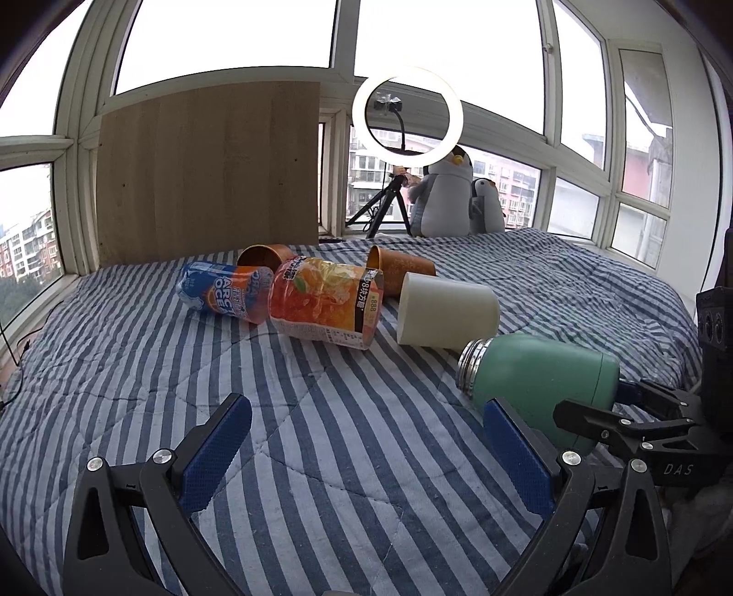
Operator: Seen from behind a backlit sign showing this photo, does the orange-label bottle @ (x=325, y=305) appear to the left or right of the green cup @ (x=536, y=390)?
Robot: right
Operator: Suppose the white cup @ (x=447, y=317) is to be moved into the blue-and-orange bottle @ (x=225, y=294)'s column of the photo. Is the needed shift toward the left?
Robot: yes
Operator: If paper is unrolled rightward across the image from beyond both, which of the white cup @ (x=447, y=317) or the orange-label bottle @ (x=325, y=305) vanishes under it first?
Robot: the orange-label bottle
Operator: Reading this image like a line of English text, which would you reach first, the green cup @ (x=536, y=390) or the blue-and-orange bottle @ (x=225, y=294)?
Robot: the blue-and-orange bottle
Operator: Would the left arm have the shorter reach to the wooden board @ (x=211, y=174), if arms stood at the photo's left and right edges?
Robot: yes
